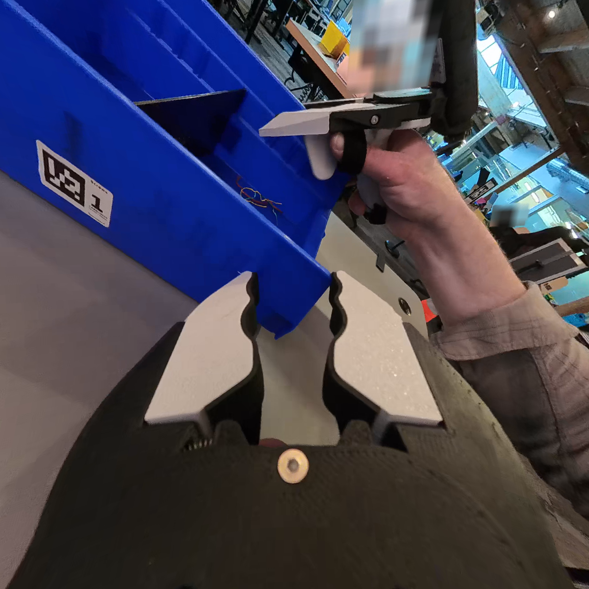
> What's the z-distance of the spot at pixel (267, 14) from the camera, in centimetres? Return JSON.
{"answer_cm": 446}
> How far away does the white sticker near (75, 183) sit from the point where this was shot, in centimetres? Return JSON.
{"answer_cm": 13}
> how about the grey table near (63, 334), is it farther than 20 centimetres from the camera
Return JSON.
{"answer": false}
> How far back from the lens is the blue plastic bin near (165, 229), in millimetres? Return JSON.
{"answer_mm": 138}
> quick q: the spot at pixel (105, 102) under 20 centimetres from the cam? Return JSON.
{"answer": true}
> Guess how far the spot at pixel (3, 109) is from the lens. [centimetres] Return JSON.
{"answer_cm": 11}
